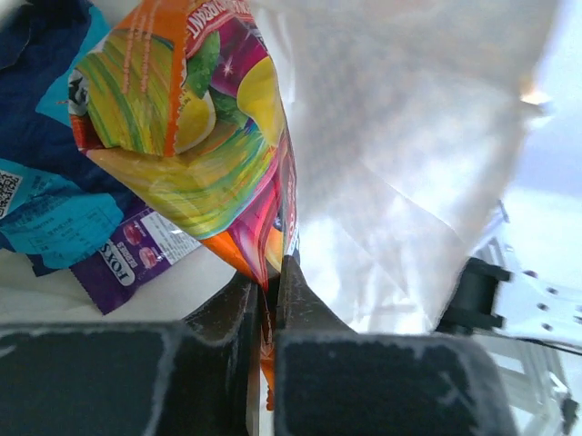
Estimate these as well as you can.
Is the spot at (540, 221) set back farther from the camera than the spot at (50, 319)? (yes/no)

Yes

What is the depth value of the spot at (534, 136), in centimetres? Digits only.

54.3

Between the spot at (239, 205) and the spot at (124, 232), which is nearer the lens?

spot at (239, 205)

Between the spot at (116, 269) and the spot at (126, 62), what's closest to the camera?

spot at (126, 62)

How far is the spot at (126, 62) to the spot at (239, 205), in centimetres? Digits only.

5.0

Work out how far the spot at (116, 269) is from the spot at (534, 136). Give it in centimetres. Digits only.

60.3

